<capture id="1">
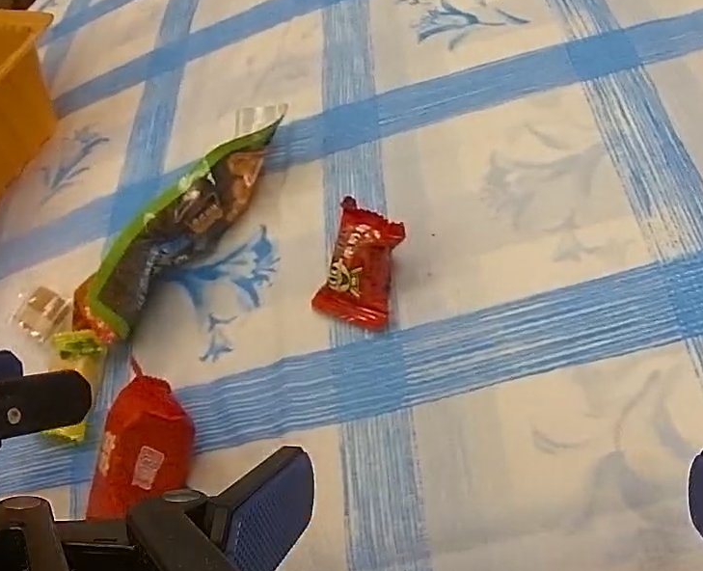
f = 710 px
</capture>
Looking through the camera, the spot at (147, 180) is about 34.1 centimetres away.
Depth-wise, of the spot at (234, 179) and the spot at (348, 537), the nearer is the spot at (348, 537).
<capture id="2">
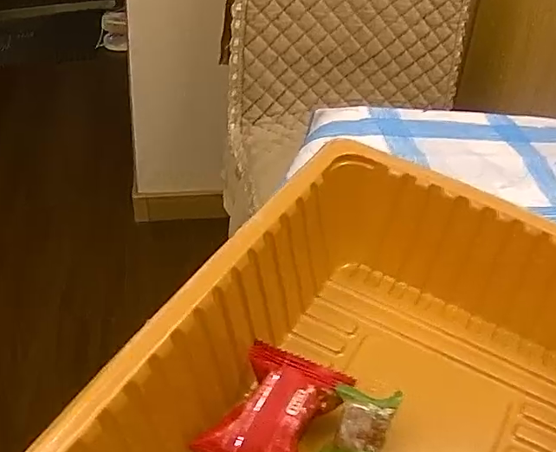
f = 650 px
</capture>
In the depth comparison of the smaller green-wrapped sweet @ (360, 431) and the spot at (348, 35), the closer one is the smaller green-wrapped sweet @ (360, 431).
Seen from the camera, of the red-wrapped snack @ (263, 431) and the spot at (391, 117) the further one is the spot at (391, 117).
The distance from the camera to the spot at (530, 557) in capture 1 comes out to 18.3 centimetres.
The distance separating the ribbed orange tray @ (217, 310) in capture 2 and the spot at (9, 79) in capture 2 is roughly 223.9 centimetres.
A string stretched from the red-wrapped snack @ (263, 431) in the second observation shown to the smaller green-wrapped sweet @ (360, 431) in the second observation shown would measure 4.4 centimetres.
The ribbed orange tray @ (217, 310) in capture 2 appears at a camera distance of 27.9 centimetres.
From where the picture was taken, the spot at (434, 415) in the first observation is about 21.7 centimetres away.
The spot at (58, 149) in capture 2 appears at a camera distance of 185.0 centimetres.
